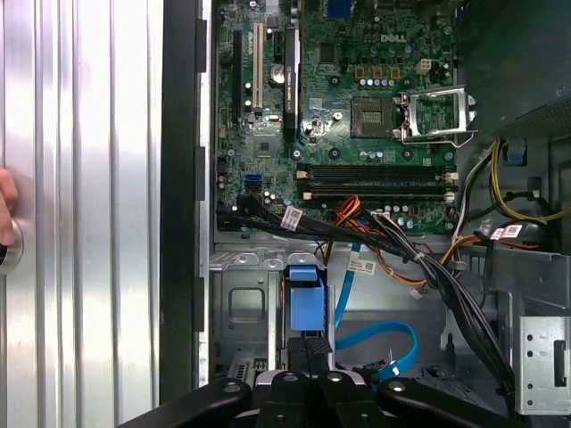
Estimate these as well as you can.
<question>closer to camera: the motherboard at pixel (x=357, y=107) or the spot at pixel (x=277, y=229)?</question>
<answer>Pretty sure it's the spot at pixel (x=277, y=229).</answer>
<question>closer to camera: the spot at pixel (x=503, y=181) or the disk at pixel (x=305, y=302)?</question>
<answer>Pretty sure it's the disk at pixel (x=305, y=302).</answer>
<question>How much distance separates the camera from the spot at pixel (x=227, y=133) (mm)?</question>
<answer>Looks like 357 mm.</answer>
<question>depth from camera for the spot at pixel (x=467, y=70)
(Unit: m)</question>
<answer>It's 0.353 m away.</answer>
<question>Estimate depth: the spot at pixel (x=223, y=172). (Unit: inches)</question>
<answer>About 13.8 in.</answer>
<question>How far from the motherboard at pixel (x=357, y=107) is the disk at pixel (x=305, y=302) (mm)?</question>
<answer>Just about 226 mm.</answer>
